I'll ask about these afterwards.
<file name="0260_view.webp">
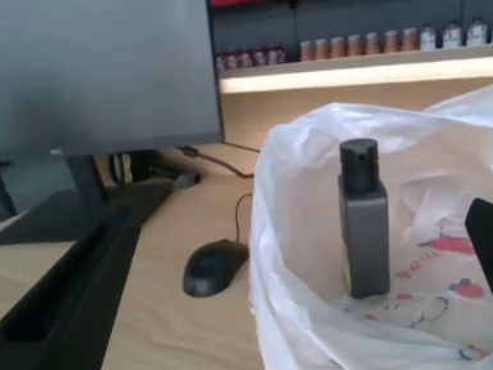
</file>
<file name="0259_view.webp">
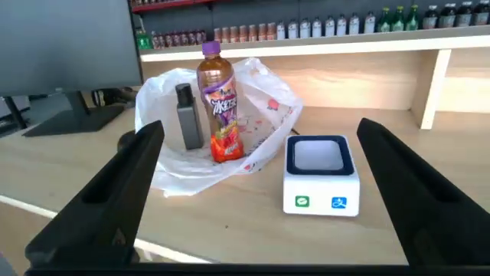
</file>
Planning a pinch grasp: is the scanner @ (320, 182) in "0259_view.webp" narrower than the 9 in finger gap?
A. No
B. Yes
B
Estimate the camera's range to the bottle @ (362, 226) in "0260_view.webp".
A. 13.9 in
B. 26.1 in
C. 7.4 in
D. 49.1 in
A
